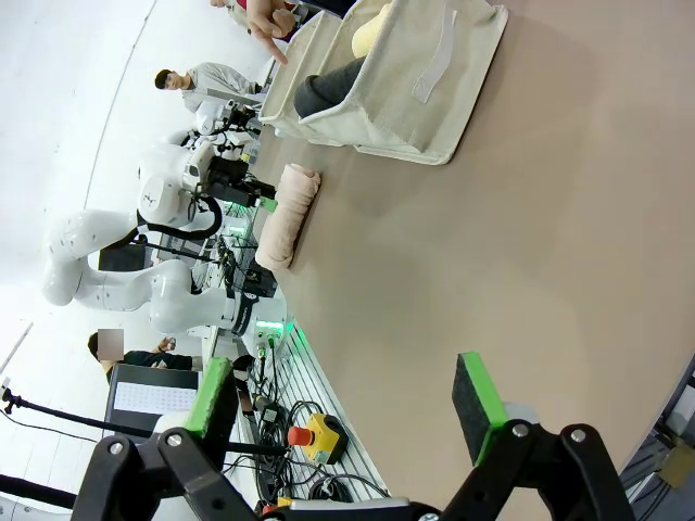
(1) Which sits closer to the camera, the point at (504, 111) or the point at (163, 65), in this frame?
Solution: point at (504, 111)
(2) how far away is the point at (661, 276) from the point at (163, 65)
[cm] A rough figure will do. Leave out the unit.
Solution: 600
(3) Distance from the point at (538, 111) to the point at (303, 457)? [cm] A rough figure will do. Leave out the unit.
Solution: 83
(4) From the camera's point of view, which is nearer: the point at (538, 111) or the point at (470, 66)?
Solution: point at (538, 111)
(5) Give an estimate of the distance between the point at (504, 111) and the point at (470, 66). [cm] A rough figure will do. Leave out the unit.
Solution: 8
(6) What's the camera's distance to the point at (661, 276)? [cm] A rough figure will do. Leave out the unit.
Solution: 19
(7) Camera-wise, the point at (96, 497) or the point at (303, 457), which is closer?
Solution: point at (96, 497)
